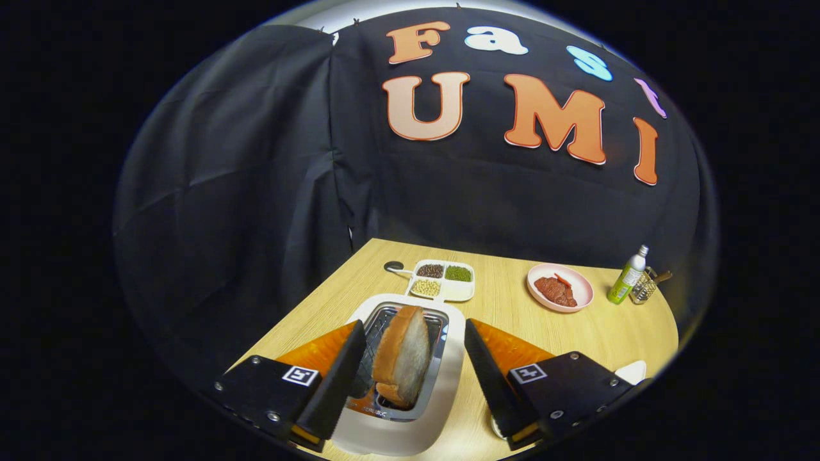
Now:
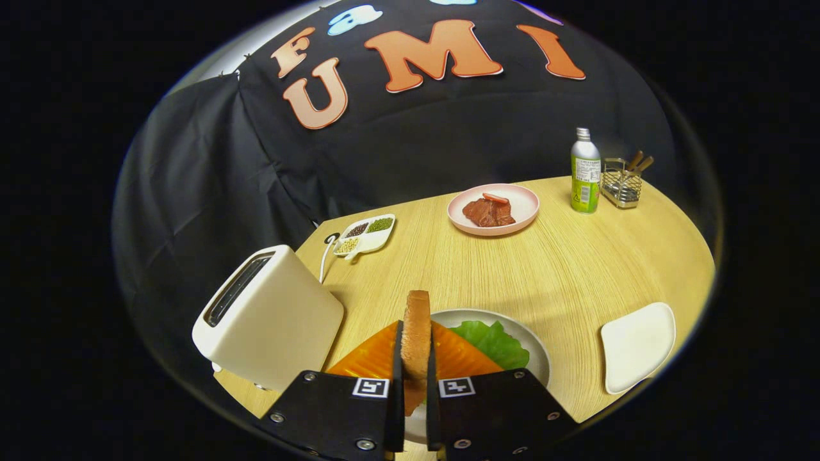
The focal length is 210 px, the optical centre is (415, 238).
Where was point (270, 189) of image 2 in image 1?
[319, 178]
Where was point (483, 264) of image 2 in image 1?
[556, 335]
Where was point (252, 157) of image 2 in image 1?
[315, 135]
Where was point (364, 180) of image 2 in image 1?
[428, 211]
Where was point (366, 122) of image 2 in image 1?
[465, 157]
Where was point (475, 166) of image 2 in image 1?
[539, 236]
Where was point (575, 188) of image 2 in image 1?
[617, 286]
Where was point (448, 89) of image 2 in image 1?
[555, 162]
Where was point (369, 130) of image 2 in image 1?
[463, 167]
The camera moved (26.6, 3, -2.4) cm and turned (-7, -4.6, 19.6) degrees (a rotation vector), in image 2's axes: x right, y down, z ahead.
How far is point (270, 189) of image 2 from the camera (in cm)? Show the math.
Same point in image 1: (319, 178)
Lens distortion: too large to triangulate
Depth by eye ≈ 80.8 cm
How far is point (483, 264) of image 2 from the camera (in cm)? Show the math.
Same point in image 1: (556, 335)
Lens distortion: too large to triangulate
Depth by eye ≈ 34.0 cm
